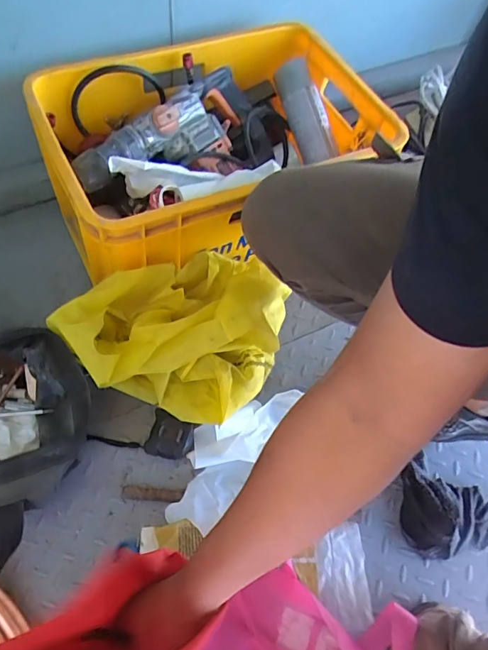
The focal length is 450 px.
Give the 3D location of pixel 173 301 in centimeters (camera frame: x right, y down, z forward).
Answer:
(-10.3, -3.2, 64.4)

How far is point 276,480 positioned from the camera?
1.204 ft

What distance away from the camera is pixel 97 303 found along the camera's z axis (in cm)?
57.9

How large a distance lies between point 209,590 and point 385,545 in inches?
13.20

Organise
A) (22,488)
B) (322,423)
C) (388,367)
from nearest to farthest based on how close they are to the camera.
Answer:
1. (388,367)
2. (322,423)
3. (22,488)

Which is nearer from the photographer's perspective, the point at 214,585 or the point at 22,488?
the point at 214,585

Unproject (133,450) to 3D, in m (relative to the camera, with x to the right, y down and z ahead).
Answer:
(-0.167, 0.190, 0.648)

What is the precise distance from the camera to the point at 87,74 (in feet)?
2.272

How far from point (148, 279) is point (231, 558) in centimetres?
38.7

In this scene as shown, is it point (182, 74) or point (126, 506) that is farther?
point (182, 74)

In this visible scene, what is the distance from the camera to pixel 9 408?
58.6 cm

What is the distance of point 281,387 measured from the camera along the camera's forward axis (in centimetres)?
73.8

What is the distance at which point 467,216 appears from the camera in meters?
0.256

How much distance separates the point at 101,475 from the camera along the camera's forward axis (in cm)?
62.9

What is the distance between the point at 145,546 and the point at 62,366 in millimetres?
268

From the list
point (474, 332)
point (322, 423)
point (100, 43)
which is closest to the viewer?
point (474, 332)

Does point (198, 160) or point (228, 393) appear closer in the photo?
point (228, 393)

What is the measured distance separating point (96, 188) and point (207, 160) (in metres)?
0.183

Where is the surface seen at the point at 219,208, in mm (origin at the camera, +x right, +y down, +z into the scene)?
(-34, -155, 610)

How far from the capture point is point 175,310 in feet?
2.135

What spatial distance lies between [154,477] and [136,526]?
71mm

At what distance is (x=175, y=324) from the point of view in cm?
59.1

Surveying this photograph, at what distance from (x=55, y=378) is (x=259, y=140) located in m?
0.536
